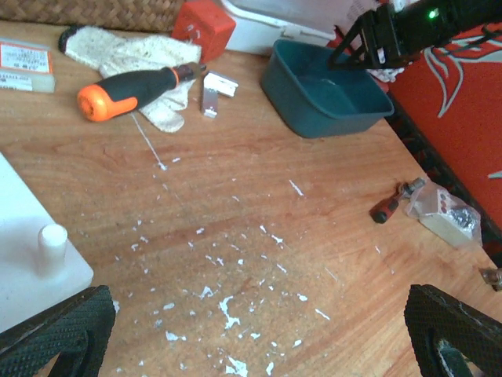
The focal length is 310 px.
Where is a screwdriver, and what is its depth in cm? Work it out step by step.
Position in the image: (121, 93)
Edges: (137, 71), (148, 103)
Apparent size = √((148 - 137)² + (103 - 71)²) = 34 px
True size ≈ 3.4 cm
Distance from the camera = focal length · true size / apparent size = 310 · 3.4 / 34 = 31.0 cm
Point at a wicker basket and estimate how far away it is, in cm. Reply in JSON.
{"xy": [122, 15], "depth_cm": 36.8}
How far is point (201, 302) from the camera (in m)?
0.258
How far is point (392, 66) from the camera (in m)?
0.393
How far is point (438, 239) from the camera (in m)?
0.509
